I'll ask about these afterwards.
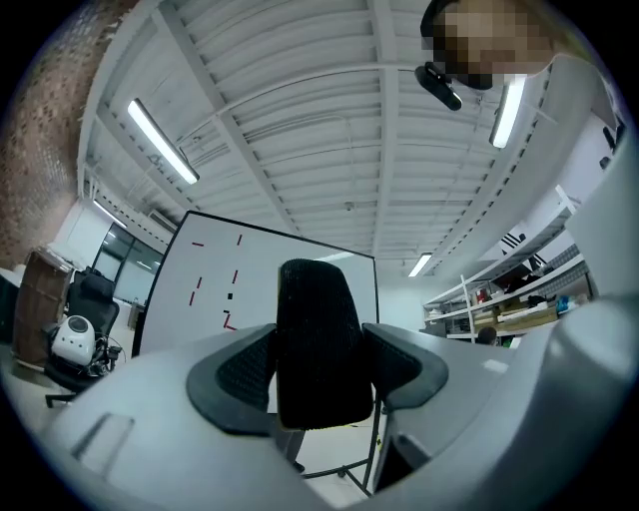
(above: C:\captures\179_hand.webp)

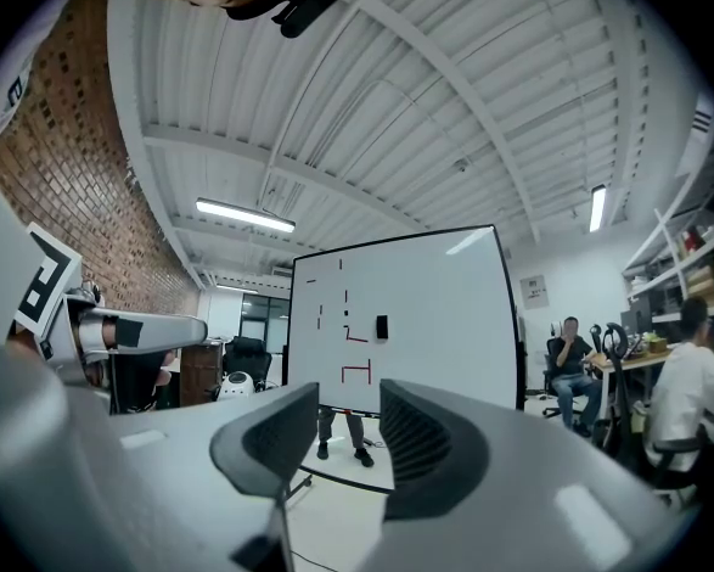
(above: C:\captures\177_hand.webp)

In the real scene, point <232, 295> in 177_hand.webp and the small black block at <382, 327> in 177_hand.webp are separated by 4.2 m, point to point.
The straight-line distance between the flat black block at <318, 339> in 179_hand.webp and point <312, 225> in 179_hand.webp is 2.7 m.
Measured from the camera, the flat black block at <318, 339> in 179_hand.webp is 0.1 m away.
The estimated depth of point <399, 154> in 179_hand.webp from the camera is 1.4 m.
